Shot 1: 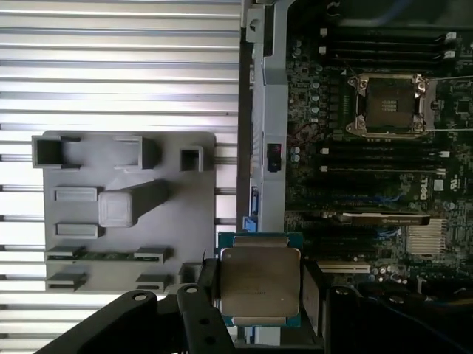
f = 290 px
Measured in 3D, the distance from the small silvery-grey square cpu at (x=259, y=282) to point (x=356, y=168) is 24.6 cm.
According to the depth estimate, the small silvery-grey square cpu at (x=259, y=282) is 15.6 cm from the camera.
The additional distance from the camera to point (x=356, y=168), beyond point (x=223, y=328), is 26.5 cm.
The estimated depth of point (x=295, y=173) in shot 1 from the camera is 35.5 cm.
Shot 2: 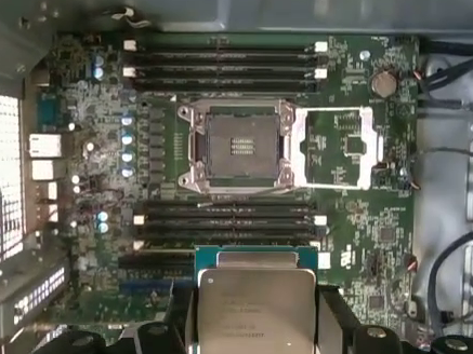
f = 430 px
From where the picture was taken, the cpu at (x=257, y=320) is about 15.8 cm away.
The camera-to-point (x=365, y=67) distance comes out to 34.9 cm.
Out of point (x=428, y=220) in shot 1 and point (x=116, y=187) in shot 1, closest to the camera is point (x=428, y=220) in shot 1.
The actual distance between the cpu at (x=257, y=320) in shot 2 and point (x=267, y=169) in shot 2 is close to 20.1 cm.
